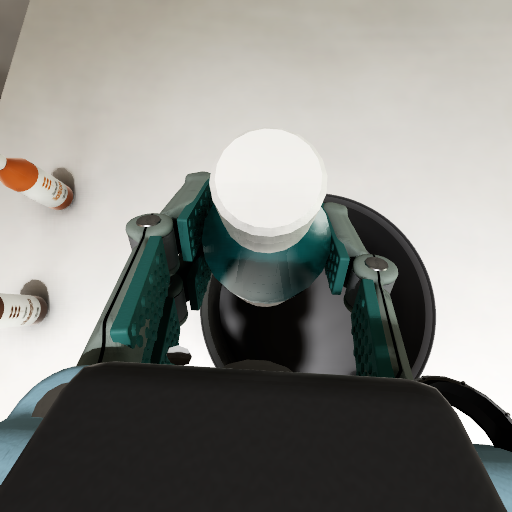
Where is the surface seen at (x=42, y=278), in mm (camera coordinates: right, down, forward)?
(-256, 27, 340)

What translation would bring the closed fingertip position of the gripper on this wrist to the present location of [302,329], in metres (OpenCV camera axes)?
(0.048, 0.093, 0.188)

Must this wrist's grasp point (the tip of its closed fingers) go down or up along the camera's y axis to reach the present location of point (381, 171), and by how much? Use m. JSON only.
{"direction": "up", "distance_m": 0.096}

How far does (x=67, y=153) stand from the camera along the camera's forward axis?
0.371m

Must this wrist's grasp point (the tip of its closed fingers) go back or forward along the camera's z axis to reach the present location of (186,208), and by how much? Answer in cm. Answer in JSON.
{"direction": "back", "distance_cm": 2.9}

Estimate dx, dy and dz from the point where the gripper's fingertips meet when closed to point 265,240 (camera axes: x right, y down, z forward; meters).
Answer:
(-0.002, 0.007, -0.066)

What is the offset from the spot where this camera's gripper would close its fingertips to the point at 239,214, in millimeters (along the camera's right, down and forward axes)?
(-8, 1, -70)

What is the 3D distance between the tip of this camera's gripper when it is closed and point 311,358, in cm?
22.7

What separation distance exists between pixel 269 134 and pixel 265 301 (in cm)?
6.3

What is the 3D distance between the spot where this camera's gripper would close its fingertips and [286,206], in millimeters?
70

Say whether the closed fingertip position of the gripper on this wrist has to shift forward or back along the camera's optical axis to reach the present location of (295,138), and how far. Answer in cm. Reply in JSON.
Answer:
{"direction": "back", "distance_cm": 6.7}

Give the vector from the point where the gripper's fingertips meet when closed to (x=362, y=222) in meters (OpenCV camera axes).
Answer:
(0.105, -0.024, 0.159)

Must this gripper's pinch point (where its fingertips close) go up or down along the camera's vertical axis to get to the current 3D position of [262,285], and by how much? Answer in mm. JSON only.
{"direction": "down", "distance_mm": 21}

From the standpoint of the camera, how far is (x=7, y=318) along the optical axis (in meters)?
0.280

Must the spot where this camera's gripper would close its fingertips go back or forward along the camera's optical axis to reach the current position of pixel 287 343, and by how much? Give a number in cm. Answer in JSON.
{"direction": "forward", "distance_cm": 18.6}

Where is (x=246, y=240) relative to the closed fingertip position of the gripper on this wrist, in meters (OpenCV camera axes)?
(-0.007, 0.006, -0.062)

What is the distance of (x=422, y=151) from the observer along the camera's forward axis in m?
0.361

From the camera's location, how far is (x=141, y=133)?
374mm

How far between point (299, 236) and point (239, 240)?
0.016 meters

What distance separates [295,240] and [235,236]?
0.052 ft
